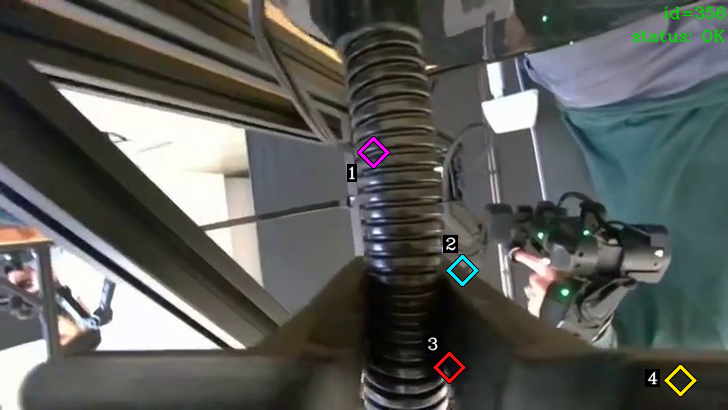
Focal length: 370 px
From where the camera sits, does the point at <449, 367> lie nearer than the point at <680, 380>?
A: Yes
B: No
B: No
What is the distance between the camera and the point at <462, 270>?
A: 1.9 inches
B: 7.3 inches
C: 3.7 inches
C: 3.7 inches
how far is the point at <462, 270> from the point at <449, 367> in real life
0.9 inches
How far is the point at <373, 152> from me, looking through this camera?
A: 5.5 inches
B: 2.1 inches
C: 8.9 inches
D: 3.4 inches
D: 3.4 inches
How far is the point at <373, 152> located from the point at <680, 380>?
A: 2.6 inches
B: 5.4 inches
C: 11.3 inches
A: 2.6 inches
